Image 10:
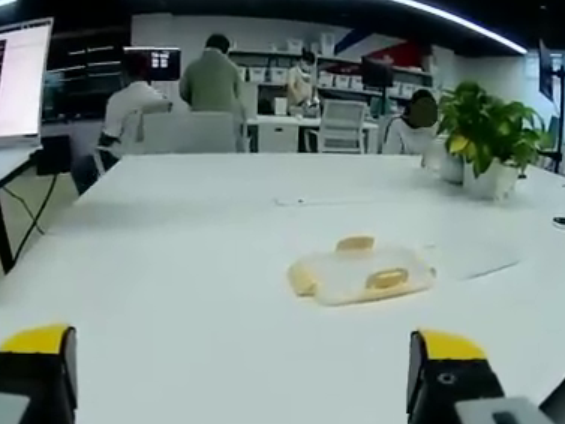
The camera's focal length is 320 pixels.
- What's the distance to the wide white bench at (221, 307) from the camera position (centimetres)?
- Around 34.2 cm.
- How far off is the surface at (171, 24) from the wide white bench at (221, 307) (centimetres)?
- Around 610.9 cm.
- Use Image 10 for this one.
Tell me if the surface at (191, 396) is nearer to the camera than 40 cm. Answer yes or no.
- Yes.
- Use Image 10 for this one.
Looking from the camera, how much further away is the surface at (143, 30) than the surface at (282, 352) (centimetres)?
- Around 450.5 cm.
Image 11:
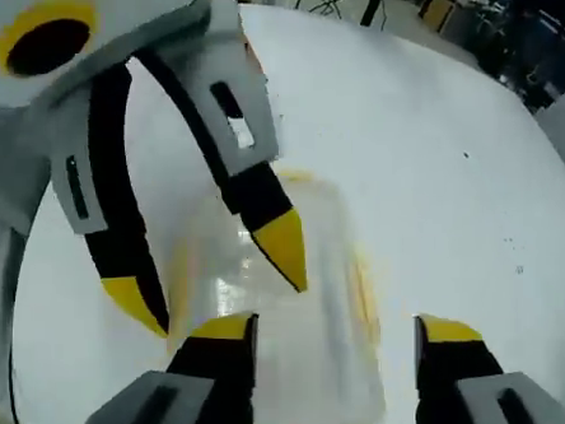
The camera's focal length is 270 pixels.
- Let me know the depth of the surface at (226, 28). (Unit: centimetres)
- Around 7.4 cm.
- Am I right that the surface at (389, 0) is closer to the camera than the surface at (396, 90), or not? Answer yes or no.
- No.
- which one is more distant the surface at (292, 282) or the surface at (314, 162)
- The surface at (314, 162).
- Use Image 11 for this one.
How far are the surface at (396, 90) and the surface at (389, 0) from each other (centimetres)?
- Around 523.0 cm.
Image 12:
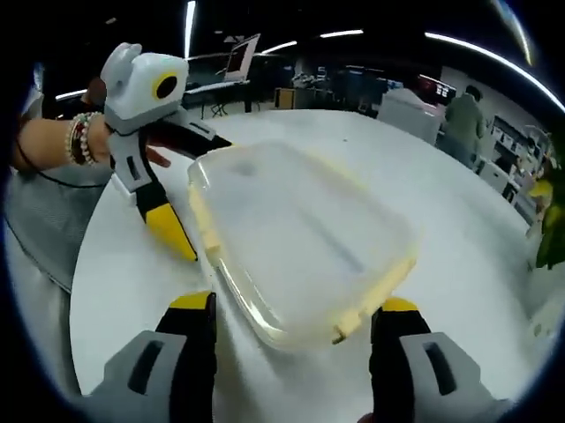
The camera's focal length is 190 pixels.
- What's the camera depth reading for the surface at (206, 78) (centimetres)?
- Around 387.8 cm.
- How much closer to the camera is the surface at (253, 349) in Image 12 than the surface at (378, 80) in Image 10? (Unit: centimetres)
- 403.9 cm.
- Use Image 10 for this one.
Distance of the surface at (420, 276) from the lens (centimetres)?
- Around 40.7 cm.
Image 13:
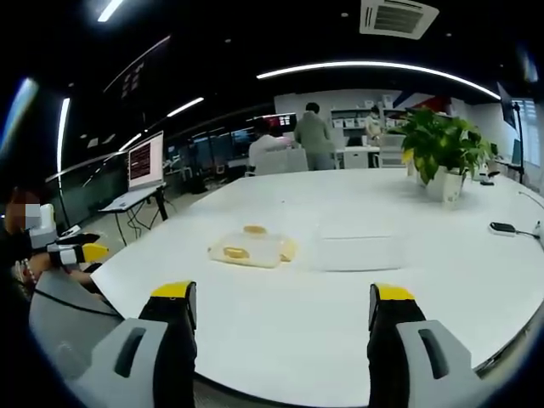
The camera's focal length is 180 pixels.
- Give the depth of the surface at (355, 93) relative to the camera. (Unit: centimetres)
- Around 462.3 cm.
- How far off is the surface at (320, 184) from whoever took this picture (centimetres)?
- Around 84.0 cm.
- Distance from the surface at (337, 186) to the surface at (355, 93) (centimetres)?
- Around 572.2 cm.
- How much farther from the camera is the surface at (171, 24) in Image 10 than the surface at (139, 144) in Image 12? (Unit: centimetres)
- 476.9 cm.
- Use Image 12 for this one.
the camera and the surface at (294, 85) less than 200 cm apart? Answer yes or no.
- No.
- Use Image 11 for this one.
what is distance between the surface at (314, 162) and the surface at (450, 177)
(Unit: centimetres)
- Around 20.4 cm.
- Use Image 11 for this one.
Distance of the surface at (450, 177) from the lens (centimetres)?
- Around 33.0 cm.
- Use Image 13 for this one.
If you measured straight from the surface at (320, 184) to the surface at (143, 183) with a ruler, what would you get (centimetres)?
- Around 89.3 cm.
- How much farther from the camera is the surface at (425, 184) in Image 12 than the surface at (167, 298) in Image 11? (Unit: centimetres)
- 11.6 cm.
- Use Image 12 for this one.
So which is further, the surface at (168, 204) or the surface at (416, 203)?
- The surface at (416, 203).
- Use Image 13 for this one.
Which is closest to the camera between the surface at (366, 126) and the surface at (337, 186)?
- The surface at (337, 186).
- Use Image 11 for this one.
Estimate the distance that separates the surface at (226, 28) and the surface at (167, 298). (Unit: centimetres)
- Around 19.7 cm.
